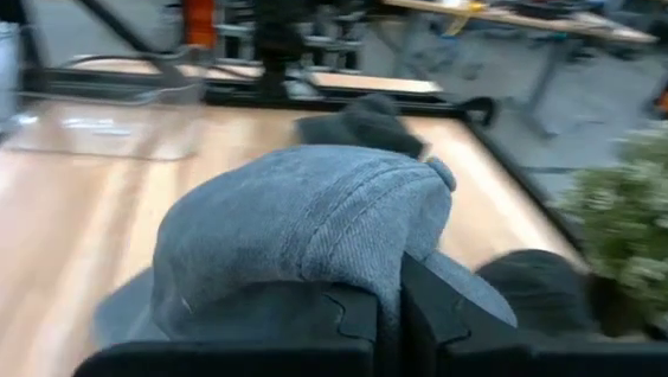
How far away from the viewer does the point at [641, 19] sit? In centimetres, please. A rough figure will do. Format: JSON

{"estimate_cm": 429}

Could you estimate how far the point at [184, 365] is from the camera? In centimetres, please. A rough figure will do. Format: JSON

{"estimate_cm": 3}

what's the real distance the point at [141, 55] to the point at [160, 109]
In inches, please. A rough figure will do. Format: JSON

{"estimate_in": 3}

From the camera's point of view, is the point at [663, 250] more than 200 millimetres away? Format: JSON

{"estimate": true}

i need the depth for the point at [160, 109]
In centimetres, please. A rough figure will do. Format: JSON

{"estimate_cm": 62}

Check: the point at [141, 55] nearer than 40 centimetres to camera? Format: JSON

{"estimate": false}

